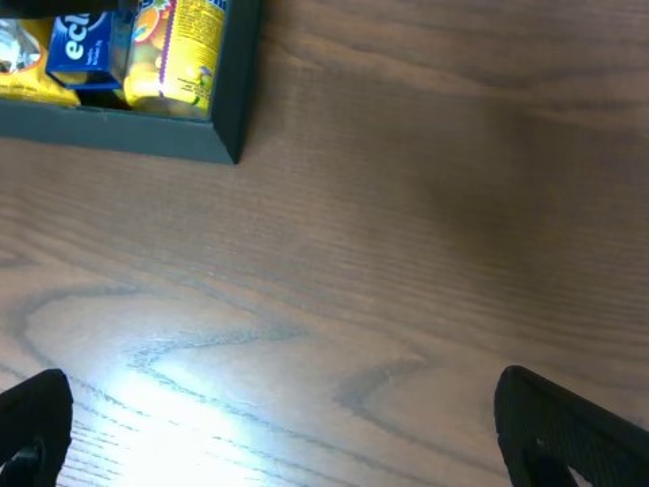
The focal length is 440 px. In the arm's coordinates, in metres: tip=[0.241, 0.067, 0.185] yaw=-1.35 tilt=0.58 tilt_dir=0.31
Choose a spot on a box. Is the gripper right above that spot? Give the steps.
Box: pixel (207, 140)
Spot straight below the gripper: (296, 340)
Offset right in the image ≈ -0.051 m
Offset up in the image ≈ 0.117 m
Image right, in the arm's axes = (cos(yaw), sin(yaw)) = (cos(-1.35), sin(-1.35)) = (0.219, -0.976)
Image up, in the arm's axes = (-sin(yaw), cos(yaw)) = (0.976, 0.219)
Move = offset right × image right + offset up × image up = -0.051 × (0.219, -0.976) + 0.117 × (0.976, 0.219) = (0.103, 0.075) m
New position = tip + move = (0.241, 0.067) + (0.103, 0.075) = (0.344, 0.142) m
Distance to move = √(0.103² + 0.075²) = 0.127 m
Lined up (within 0.02 m)? 0.127 ≥ 0.02, so no
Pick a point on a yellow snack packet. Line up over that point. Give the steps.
Yellow snack packet: pixel (177, 25)
Spot straight below the gripper: (296, 340)
Offset right in the image ≈ -0.060 m
Offset up in the image ≈ 0.167 m
Image right, in the arm's axes = (cos(yaw), sin(yaw)) = (cos(-1.35), sin(-1.35)) = (0.219, -0.976)
Image up, in the arm's axes = (-sin(yaw), cos(yaw)) = (0.976, 0.219)
Move = offset right × image right + offset up × image up = -0.060 × (0.219, -0.976) + 0.167 × (0.976, 0.219) = (0.150, 0.095) m
New position = tip + move = (0.241, 0.067) + (0.150, 0.095) = (0.391, 0.162) m
Distance to move = √(0.150² + 0.095²) = 0.178 m
Lined up before moving (within 0.02 m)? 0.178 ≥ 0.02, so no
